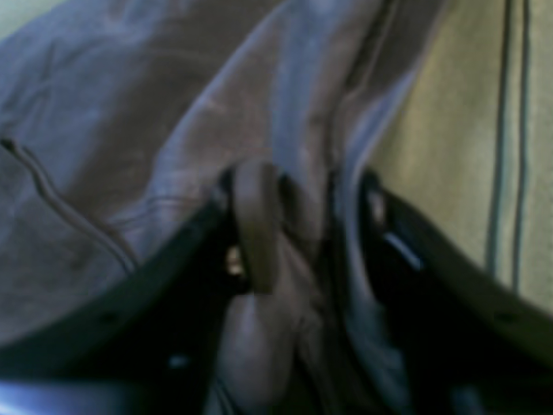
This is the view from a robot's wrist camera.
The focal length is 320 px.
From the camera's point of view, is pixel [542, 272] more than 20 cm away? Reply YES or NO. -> NO
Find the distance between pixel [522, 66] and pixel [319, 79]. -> Straight line: 7 cm.
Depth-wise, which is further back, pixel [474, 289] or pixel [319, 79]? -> Pixel [319, 79] is farther.
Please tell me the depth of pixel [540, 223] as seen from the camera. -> Around 9 cm.
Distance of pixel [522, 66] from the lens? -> About 10 cm from the camera.
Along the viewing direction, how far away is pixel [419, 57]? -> Somewhere near 10 cm.
